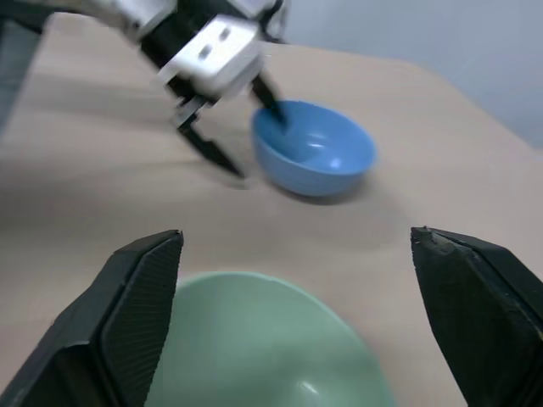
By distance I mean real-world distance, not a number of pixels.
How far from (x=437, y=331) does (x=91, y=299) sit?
0.268 ft

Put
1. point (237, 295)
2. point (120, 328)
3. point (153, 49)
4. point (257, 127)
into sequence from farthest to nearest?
point (257, 127) > point (153, 49) > point (237, 295) > point (120, 328)

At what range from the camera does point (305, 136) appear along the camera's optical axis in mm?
379

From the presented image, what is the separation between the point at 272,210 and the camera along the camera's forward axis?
0.320m

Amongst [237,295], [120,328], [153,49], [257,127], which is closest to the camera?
[120,328]

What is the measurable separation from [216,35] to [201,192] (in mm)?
141

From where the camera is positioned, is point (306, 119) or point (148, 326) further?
point (306, 119)

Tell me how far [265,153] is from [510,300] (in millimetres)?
262

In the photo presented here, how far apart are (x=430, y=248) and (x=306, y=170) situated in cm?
21.5

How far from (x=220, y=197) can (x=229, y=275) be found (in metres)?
0.145

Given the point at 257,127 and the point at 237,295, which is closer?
the point at 237,295

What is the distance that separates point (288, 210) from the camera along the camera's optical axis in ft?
1.066

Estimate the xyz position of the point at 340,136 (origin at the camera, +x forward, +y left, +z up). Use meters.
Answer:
(0.384, -0.084, 0.077)

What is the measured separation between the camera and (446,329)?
3.16 inches

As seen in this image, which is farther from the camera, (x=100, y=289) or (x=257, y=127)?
(x=257, y=127)

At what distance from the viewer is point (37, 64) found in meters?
0.415

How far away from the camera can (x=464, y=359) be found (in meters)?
0.074

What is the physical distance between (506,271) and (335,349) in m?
0.145

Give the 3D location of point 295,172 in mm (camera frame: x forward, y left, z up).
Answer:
(307, -26, 28)

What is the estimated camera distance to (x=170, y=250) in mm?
92

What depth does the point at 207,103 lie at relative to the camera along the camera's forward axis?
26.6 centimetres

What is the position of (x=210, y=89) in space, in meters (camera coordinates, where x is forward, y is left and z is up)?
(0.225, 0.038, 0.077)

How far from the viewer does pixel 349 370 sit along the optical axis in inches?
7.41
